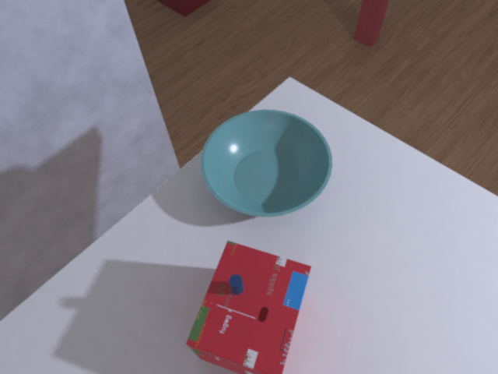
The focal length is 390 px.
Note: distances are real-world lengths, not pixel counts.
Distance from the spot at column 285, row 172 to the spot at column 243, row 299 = 15.4 centimetres
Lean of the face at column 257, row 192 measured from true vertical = 90°
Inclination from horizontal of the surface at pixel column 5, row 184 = 90°
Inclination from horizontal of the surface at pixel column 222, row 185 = 47°
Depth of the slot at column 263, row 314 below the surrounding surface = 0.5 centimetres
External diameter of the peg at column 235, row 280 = 0.8 centimetres
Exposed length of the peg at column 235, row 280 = 1.6 centimetres
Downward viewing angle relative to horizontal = 58°
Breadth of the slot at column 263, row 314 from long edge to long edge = 0.5 centimetres
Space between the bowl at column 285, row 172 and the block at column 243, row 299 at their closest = 3.8 centimetres
